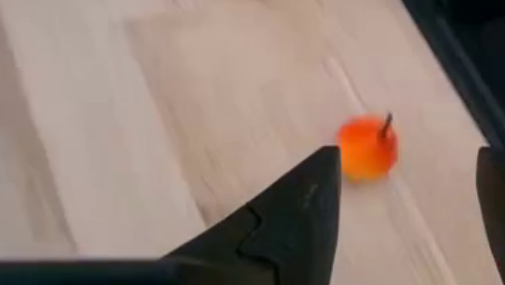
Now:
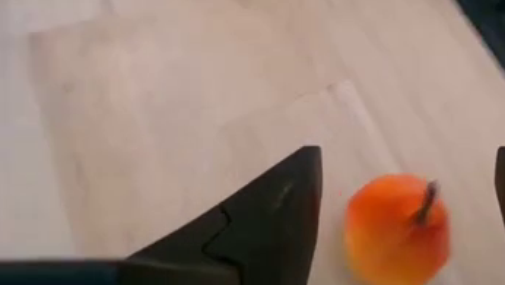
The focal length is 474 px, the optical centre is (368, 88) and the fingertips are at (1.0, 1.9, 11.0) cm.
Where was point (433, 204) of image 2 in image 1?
[390, 126]
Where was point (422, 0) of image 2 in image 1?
[384, 7]
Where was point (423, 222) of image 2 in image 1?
[384, 136]
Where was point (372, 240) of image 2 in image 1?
[356, 150]
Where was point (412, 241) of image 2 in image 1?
[376, 147]
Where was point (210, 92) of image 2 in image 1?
[250, 65]
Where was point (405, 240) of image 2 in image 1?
[371, 148]
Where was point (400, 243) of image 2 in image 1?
[368, 151]
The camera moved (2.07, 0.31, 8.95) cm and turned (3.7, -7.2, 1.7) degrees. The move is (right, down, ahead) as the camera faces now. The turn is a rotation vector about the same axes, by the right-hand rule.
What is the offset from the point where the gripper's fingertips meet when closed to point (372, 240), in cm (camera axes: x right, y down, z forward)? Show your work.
Match in image 1: (356, 150)
Lens distortion: small
Corrected for the turn = (356, 150) rotated by (-3.7, 7.2, -1.7) degrees = (418, 181)
Disparity in y = 181 - 240 = -59 px
Pixels from centre = 181 - 88 = 93 px
Depth = (focal length * move down - pixels from centre * move ahead) / disparity = (474 * 0.31 - 93 * 8.95) / (-59) = (146.94 - 832.35) / (-59) = -685.41 / (-59) = 11.6 cm
Right of the camera = (x - centre x) * depth / focal length = (372 - 368) * 11.6 / 474 = 0.1 cm
Down from the camera = (y - centre y) * depth / focal length = (240 - 88) * 11.6 / 474 = 3.7 cm
From the fingertips = (right, down, depth) - fingertips = (0.1, 3.7, 11.6) - (1.0, 1.9, 11.0) = (-0.9, 1.8, 0.6) cm
Would closing now pinch that exact spot? no
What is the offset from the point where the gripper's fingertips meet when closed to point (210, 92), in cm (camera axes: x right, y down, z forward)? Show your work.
Match in image 1: (250, 65)
Lens distortion: small
Corrected for the turn = (250, 65) rotated by (-3.7, 7.2, -1.7) degrees = (312, 98)
Disparity in x = 312 - 210 = 102 px
Pixels from centre = 312 - 368 = -56 px
Depth = (focal length * move right - pixels from centre * move ahead) / disparity = (474 * 2.07 - (-56) * 8.95) / 102 = (981.18 - (-501.2)) / 102 = 1482.38 / 102 = 14.5 cm
Right of the camera = (x - centre x) * depth / focal length = (210 - 368) * 14.5 / 474 = -4.8 cm
Down from the camera = (y - centre y) * depth / focal length = (92 - 88) * 14.5 / 474 = 0.1 cm
From the fingertips = (right, down, depth) - fingertips = (-4.8, 0.1, 14.5) - (1.0, 1.9, 11.0) = (-5.8, -1.8, 3.5) cm
Would closing now pinch that exact spot? no
